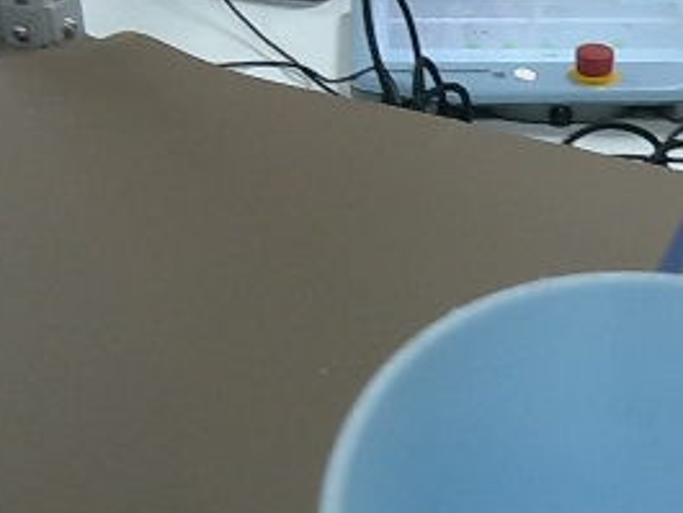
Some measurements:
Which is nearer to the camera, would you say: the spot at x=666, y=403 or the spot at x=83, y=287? Pretty sure it's the spot at x=666, y=403.
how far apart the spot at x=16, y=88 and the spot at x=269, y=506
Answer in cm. Just about 34.4 cm.
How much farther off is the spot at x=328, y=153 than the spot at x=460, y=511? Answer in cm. Around 43.1 cm deeper.
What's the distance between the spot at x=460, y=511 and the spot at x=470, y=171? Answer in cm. I'd say 42.3 cm.
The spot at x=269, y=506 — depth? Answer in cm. Somewhere near 39.5 cm.
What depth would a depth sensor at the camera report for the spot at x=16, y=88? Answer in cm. Its depth is about 65.6 cm.
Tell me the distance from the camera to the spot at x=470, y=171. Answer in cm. Somewhere near 57.4 cm.
